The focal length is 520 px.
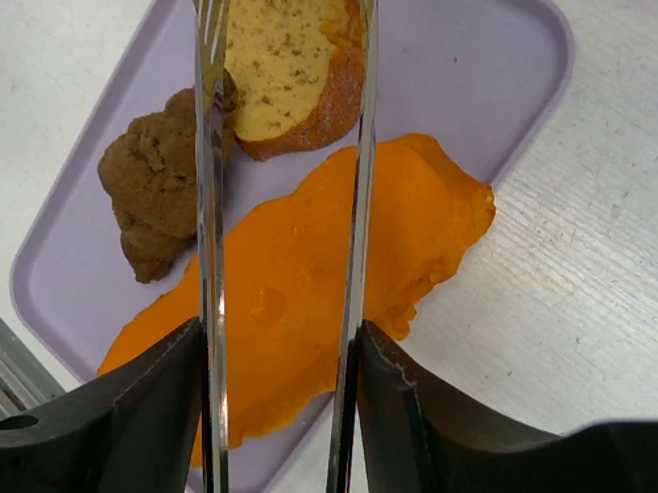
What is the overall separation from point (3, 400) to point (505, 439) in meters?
0.396

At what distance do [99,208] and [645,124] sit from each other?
297 millimetres

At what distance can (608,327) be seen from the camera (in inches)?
9.27

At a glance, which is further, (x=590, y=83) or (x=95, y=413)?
(x=590, y=83)

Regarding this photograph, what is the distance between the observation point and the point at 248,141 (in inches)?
10.48

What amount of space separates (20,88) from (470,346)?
13.22 inches

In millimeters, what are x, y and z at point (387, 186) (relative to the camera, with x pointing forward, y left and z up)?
(220, -24, 25)

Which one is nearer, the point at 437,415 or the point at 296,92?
the point at 437,415

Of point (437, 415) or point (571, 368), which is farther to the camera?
point (571, 368)

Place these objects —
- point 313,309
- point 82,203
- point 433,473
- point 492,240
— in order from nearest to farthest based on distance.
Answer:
1. point 433,473
2. point 313,309
3. point 492,240
4. point 82,203

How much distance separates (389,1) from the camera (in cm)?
27.0

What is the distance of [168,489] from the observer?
0.335ft

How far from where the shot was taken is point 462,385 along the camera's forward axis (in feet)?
0.828

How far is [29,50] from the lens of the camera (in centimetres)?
34.7

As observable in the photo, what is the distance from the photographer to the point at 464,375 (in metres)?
0.253

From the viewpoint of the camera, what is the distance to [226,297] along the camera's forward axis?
24.5 cm

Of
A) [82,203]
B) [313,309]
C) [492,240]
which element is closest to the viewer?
[313,309]

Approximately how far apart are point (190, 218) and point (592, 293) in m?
0.189

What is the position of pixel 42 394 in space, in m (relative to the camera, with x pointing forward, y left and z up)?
(0.351, 0.204, -0.106)

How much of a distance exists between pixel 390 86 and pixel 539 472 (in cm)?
24.7

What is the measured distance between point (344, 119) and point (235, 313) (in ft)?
0.365

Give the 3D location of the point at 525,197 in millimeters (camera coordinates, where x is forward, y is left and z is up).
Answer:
(249, -92, 23)

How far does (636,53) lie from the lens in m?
0.238
